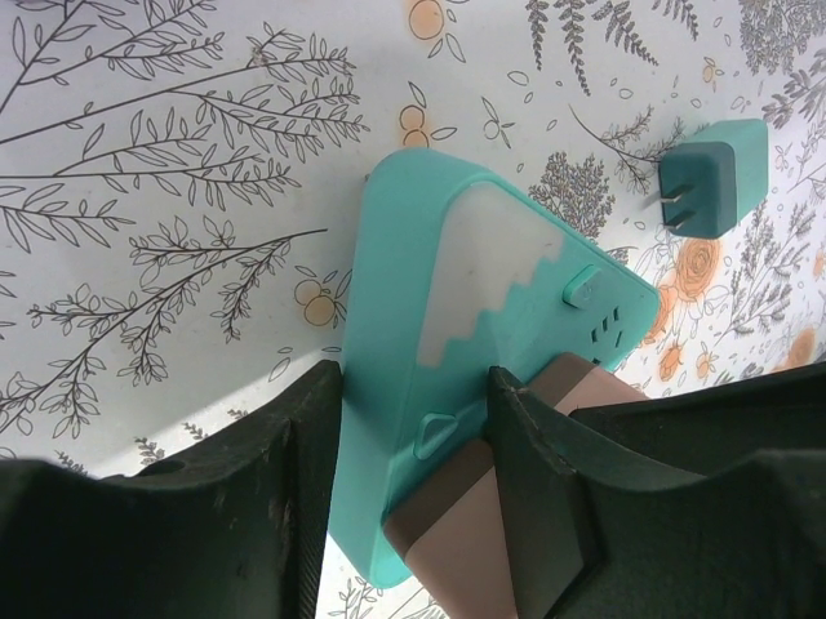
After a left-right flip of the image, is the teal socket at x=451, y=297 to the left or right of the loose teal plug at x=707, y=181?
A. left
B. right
B. right
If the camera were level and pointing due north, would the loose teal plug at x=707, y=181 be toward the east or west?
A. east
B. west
A. east
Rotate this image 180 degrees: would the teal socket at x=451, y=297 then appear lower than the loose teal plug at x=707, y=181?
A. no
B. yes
A. no
